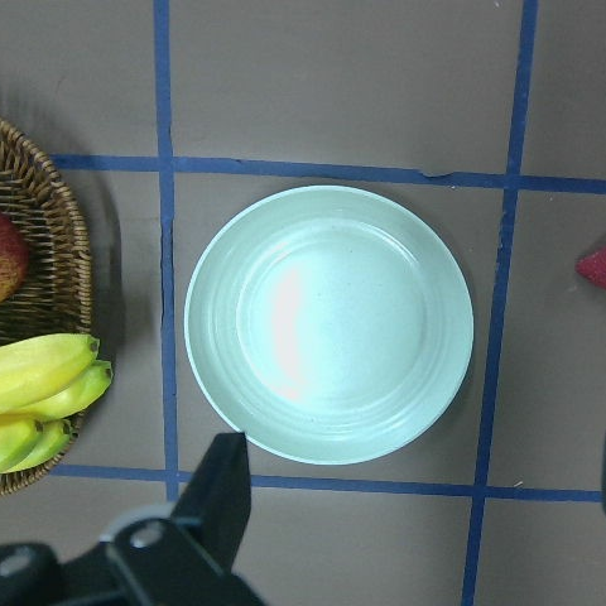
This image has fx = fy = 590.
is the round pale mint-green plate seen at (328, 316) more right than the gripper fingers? no
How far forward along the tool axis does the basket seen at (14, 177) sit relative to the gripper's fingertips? 25.3 centimeters
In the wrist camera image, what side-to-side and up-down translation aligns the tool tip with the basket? left 26.6 centimeters, up 7.1 centimeters
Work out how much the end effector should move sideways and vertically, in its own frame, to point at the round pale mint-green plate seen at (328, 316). left 5.6 centimeters, down 2.6 centimeters
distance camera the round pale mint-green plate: 42.2 centimeters
